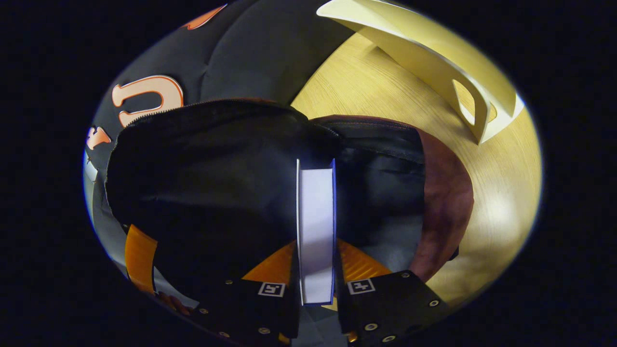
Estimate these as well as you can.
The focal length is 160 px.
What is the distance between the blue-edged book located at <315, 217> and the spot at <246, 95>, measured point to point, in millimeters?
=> It's about 422mm.
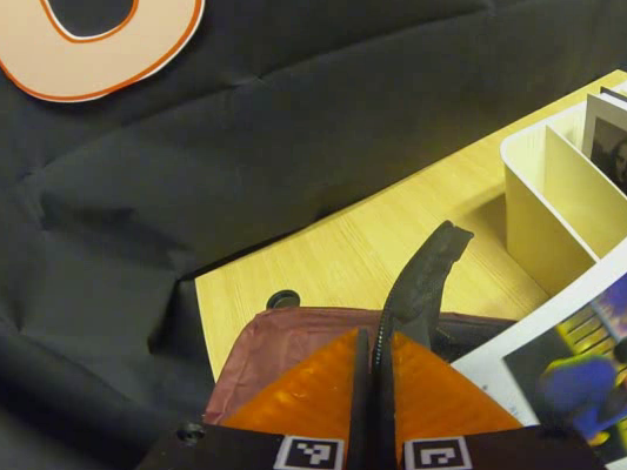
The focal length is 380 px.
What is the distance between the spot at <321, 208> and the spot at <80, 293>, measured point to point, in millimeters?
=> It's about 436mm.
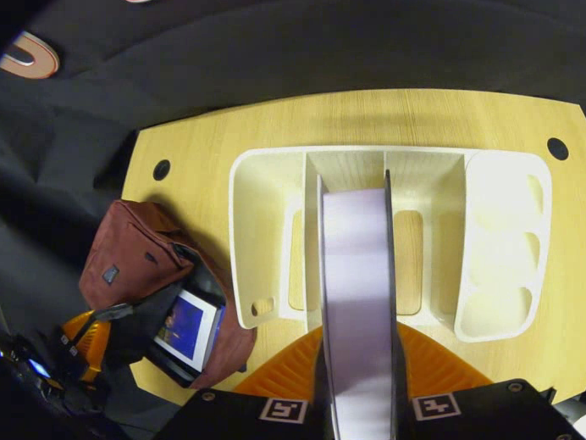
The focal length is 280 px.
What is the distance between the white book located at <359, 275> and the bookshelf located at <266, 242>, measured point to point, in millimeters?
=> It's about 286mm.
